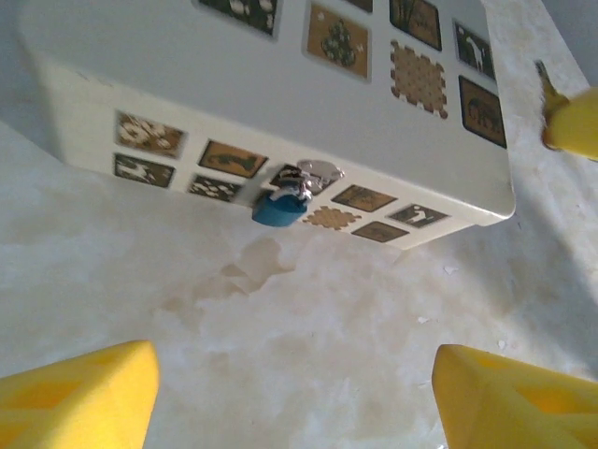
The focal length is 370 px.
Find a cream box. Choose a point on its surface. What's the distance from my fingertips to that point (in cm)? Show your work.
Where the fingertips would meet: at (295, 361), depth ≈ 9.4 cm
Cream box: at (281, 103), depth ≈ 15.3 cm
Forward = object depth - fingertip depth = 15.3 - 9.4 = 5.9 cm
Right of the fingertips ≈ -0.5 cm
Down from the fingertips ≈ -8.6 cm
Straight-line distance = √(forward² + right² + down²) = √(5.9² + (-0.5)² + (-8.6)²) = 10.4 cm
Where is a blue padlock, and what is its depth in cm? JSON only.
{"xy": [281, 208], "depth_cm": 20.1}
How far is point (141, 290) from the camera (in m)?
0.19
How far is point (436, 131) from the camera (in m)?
0.19
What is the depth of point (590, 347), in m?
0.34
